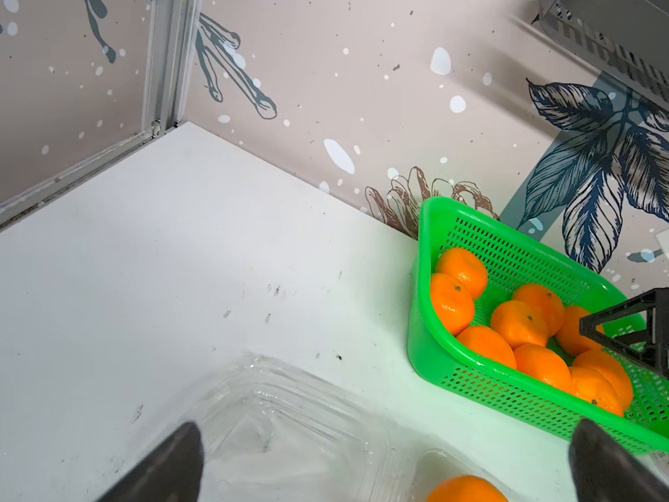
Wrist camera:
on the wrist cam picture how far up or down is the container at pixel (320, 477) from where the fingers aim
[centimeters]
down 22.1 cm
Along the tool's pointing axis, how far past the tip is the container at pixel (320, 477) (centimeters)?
approximately 12.2 cm
